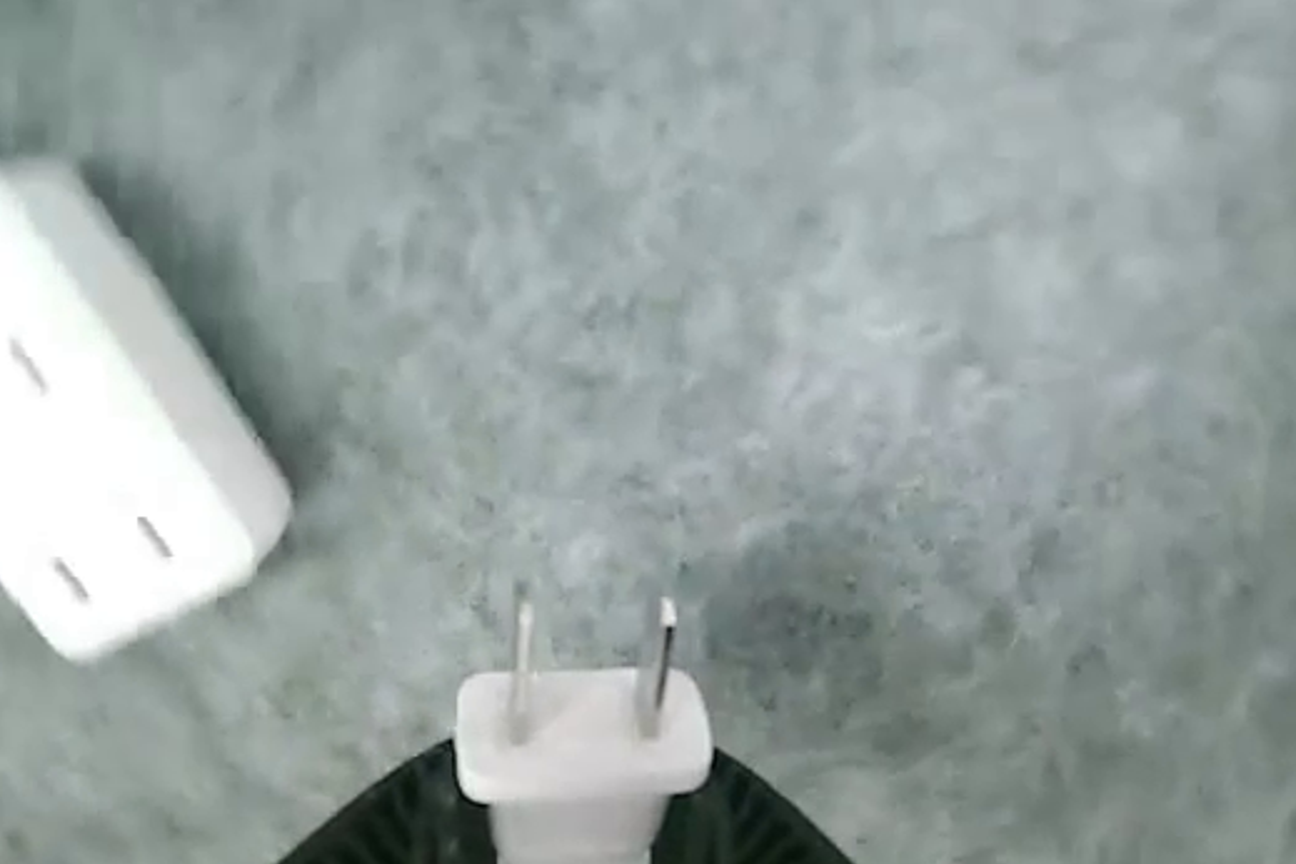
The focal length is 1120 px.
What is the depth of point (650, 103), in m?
0.13
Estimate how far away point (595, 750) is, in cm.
11.8
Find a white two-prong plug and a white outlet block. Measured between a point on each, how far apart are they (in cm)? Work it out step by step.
White two-prong plug: pixel (580, 727), depth ≈ 12.0 cm
White outlet block: pixel (41, 410), depth ≈ 12.2 cm
Gap across the image ≈ 6.8 cm
Depth gap = 12.2 - 12.0 = 0.2 cm
Distance = √(gap across the image² + depth gap²) = √(6.8² + 0.2²) = 6.8 cm
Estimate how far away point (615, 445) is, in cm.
14.4
